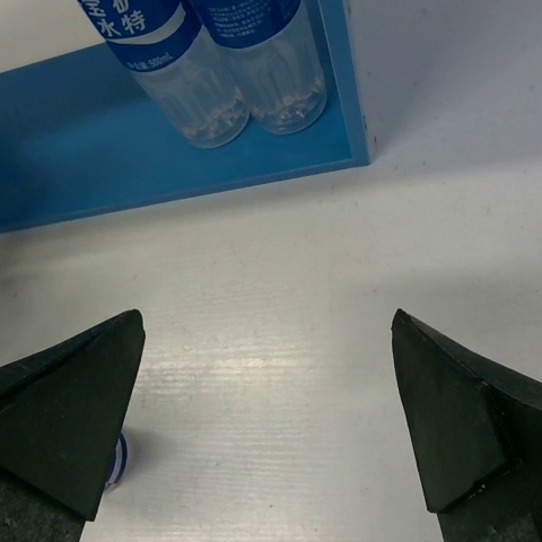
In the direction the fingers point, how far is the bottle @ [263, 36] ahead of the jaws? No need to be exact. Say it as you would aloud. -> Two hundred two millimetres
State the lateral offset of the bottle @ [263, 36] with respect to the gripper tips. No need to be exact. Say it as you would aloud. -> Left by seven millimetres
